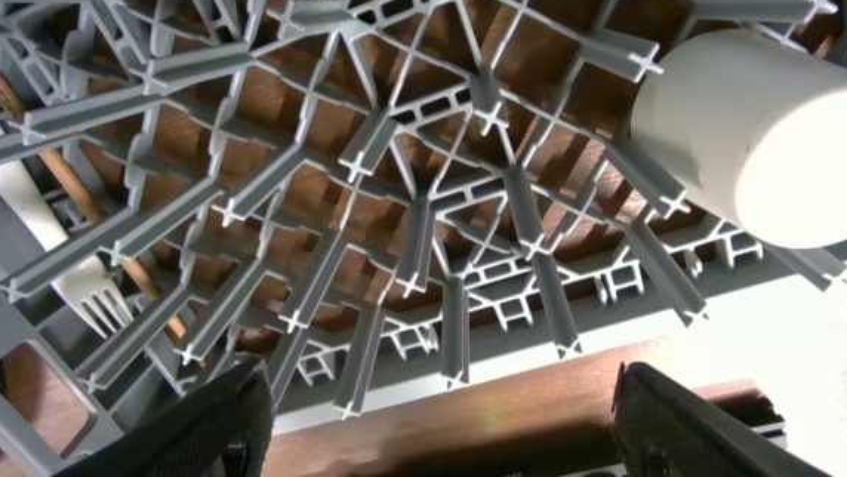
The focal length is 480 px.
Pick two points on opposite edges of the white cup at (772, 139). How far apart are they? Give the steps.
True size ≈ 6.5 cm
Endpoints: (735, 224), (811, 55)
Size in pixels = sqrt((811 - 735)^2 + (224 - 55)^2) = 185 px
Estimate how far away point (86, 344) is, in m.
0.278
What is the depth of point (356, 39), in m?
0.229
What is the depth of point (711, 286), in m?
0.269
